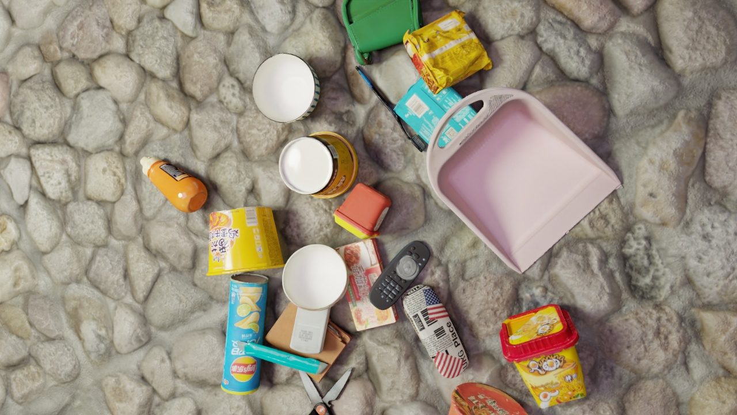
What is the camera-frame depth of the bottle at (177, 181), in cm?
99.5
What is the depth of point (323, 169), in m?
0.836
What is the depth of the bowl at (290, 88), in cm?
91.8
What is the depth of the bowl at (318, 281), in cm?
91.1
